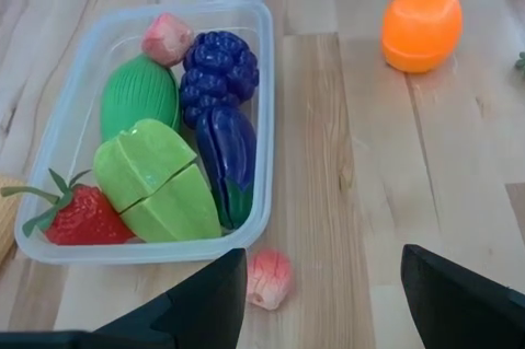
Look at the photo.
[request] Where is the orange left-right relative to the gripper fingers, and how far? Reply in plain English.
[reply] Close to 0.073 metres right.
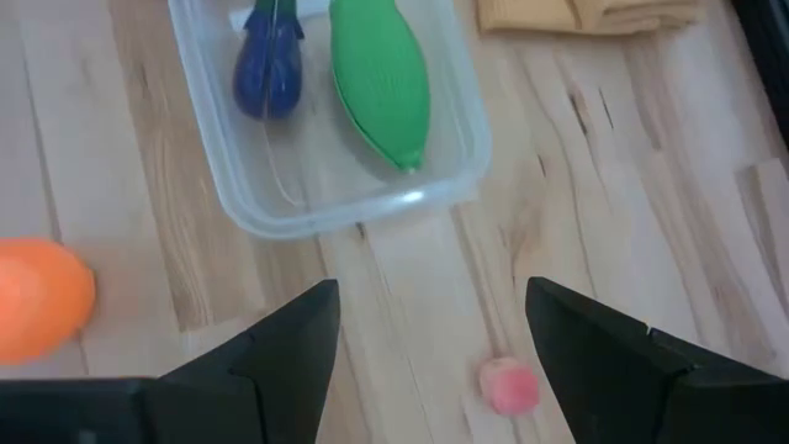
[request] Where is the purple toy eggplant left-right relative to the gripper fingers, and how far? Reply in plain English.
[reply] Close to 0.072 metres left.
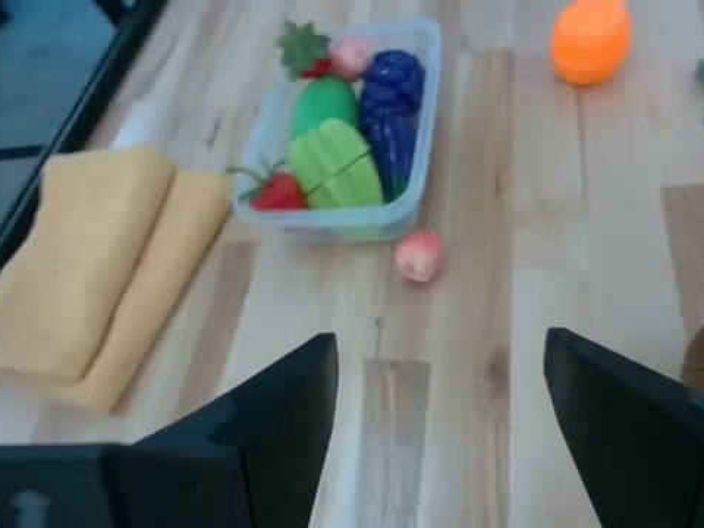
[request] Where is the orange left-right relative to the gripper fingers, and how far? Reply in plain English.
[reply] Close to 0.117 metres right.
